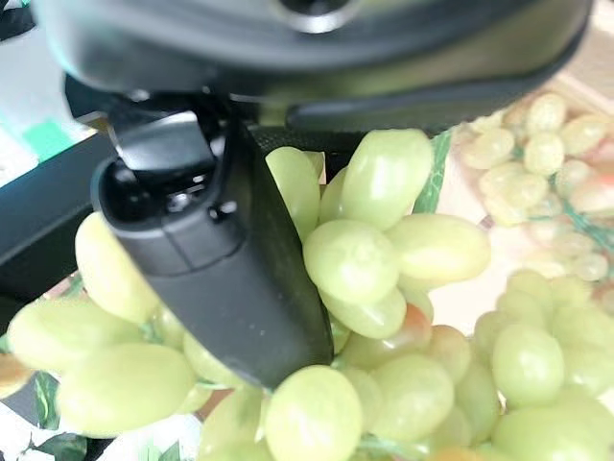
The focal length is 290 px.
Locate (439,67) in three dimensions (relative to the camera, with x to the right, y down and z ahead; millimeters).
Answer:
(22, -28, 47)

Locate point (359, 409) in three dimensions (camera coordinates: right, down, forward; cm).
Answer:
(1.3, 4.2, 7.2)

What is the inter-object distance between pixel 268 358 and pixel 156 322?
0.115 ft

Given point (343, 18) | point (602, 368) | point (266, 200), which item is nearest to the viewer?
point (343, 18)

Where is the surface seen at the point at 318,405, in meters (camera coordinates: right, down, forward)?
(0.003, 0.039, 0.068)

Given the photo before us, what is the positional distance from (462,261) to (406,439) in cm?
5.6

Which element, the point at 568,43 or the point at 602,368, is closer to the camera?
the point at 568,43

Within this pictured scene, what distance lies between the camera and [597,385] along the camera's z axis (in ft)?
0.317

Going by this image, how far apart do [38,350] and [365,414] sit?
0.089 meters

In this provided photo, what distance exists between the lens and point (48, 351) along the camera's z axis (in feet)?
0.246

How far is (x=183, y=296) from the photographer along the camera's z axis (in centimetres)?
6.1

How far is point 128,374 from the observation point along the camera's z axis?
7.3 centimetres

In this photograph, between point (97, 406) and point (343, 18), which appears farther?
point (97, 406)

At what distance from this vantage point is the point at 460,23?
0.041 meters

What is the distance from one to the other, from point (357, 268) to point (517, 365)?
2.74 inches

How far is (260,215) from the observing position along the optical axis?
61 millimetres

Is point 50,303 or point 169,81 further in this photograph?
point 50,303

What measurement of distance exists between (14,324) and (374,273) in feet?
0.314

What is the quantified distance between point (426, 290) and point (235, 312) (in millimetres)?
58

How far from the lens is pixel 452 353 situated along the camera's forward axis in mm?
97

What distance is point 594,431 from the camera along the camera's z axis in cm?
7.7

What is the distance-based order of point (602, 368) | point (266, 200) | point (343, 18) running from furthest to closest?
1. point (602, 368)
2. point (266, 200)
3. point (343, 18)

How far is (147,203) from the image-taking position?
5.8cm
